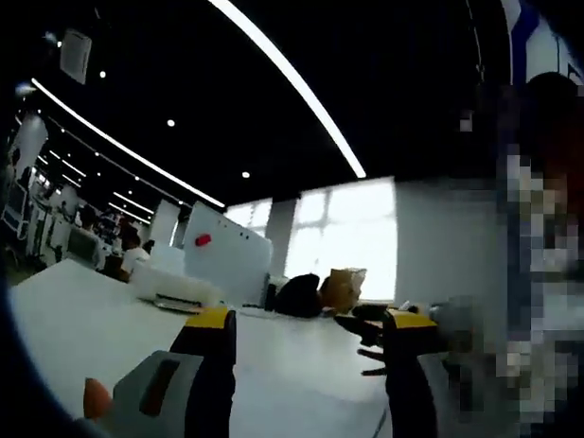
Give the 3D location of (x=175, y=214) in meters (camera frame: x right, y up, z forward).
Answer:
(-3.134, 0.131, 4.731)

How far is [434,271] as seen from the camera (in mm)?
1975

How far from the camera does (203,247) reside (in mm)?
1255

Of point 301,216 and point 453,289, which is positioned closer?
point 453,289

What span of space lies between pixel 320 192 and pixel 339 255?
1.283 meters

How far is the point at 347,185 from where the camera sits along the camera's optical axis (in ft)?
10.921

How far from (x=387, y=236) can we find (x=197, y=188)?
408.0cm

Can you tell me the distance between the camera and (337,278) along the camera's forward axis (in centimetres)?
180.7

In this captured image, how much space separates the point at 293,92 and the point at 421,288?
2877mm

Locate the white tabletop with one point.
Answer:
(71,314)

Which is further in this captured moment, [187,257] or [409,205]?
[409,205]

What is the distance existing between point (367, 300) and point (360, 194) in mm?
1675

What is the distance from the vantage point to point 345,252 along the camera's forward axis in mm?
2920

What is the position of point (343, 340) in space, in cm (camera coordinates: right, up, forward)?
(21.8, -53.6, 74.8)

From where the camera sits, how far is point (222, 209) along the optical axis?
5.176 m

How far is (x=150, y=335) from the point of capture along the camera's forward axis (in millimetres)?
327

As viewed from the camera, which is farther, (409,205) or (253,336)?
(409,205)

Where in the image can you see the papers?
(297,408)

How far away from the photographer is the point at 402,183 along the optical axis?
2.695 m
